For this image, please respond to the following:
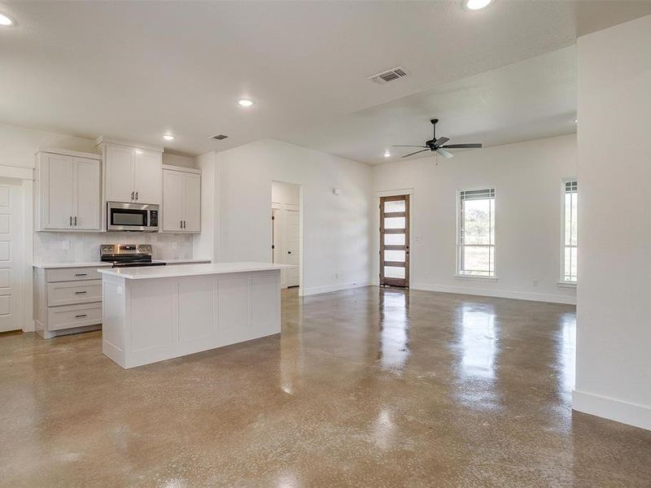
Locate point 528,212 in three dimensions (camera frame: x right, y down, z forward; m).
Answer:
(4.06, -0.63, 7.31)

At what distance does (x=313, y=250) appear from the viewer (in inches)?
312

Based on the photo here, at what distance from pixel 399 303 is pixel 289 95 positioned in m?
4.47

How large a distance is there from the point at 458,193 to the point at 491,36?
232 inches

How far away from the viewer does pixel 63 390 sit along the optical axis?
9.25ft

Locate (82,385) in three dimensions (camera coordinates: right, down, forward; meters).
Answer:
(-2.04, 1.18, 2.93)

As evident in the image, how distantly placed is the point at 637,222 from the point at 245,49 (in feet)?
9.97

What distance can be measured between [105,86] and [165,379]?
2.82 meters

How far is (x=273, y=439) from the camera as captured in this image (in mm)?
2162

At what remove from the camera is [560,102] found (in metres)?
5.10

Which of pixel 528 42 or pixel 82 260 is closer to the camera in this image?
pixel 528 42

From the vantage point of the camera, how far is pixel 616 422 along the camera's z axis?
2444mm

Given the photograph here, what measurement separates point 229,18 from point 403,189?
712cm

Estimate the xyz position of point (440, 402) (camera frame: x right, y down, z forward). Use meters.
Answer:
(0.86, 1.19, 2.71)

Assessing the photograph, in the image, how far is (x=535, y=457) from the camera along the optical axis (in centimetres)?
204

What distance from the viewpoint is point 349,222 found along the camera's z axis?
8.91 metres

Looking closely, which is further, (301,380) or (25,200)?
(25,200)

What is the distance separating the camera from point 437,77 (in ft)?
10.9

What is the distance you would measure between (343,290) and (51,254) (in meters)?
5.64

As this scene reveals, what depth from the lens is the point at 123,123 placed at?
14.4 ft

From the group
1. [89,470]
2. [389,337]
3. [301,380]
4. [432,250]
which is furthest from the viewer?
[432,250]

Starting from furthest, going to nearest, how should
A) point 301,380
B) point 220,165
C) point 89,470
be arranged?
1. point 220,165
2. point 301,380
3. point 89,470

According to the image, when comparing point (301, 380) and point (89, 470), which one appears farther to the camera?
point (301, 380)
